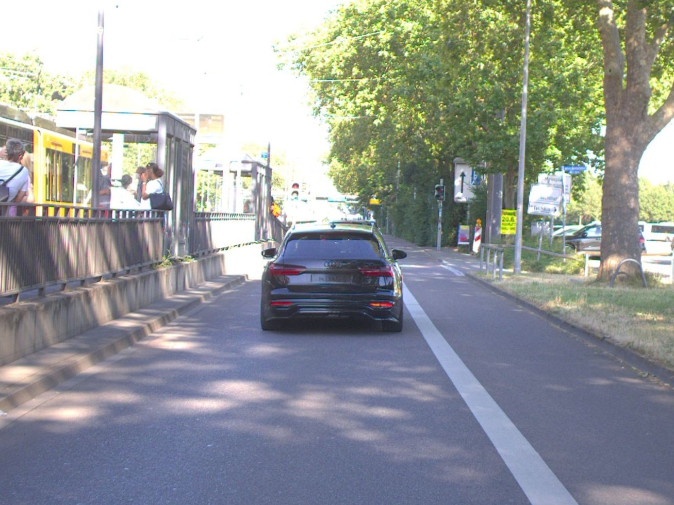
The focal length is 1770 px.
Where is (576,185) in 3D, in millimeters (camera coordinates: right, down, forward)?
(7922, -2207, 58303)

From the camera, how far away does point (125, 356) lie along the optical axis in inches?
735

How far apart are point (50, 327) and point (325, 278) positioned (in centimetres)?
551

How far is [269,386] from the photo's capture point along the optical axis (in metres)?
15.5

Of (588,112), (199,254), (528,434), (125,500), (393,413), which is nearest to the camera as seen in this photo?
(125,500)

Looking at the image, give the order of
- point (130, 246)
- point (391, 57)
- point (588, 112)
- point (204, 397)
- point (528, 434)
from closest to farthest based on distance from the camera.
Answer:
point (528, 434) < point (204, 397) < point (130, 246) < point (588, 112) < point (391, 57)

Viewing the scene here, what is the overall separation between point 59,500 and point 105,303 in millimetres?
11663

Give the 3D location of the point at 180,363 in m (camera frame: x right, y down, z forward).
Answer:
(-1.59, 1.11, 17.96)

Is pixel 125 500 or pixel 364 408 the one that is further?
pixel 364 408

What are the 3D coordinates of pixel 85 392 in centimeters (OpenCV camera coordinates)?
(-210, 116, 1481)

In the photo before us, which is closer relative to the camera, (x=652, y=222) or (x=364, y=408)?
(x=364, y=408)

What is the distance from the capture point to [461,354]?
63.5 ft

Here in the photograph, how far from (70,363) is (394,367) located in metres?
3.33

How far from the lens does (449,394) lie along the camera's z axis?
1502cm

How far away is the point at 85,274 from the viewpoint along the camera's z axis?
20275 mm

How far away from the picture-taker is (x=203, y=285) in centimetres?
3312

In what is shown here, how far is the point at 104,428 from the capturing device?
41.1 ft

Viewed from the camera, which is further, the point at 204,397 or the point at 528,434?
the point at 204,397

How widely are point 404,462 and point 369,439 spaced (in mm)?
1089

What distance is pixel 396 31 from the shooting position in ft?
245

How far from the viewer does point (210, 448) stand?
11474 millimetres

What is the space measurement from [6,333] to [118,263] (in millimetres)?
7662

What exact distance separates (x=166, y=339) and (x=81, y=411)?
306 inches
